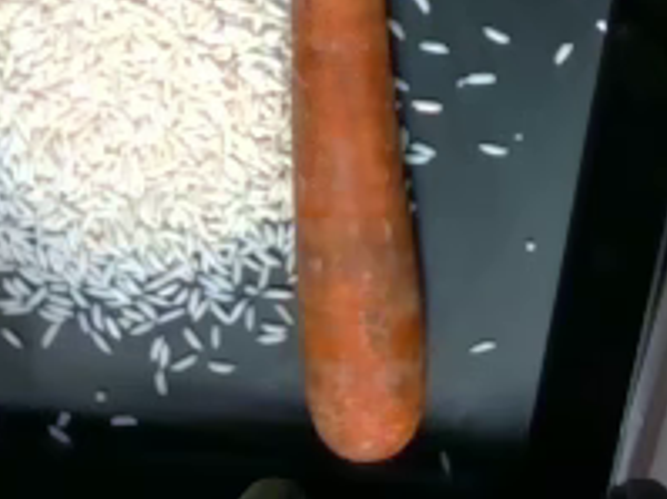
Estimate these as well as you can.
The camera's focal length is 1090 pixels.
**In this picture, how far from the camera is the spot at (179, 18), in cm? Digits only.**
23.2

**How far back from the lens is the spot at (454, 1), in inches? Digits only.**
9.2

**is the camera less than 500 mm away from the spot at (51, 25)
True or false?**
True

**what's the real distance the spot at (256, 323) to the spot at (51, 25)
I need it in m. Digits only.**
0.082

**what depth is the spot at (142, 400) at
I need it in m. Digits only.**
0.270

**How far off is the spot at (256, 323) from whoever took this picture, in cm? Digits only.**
26.2

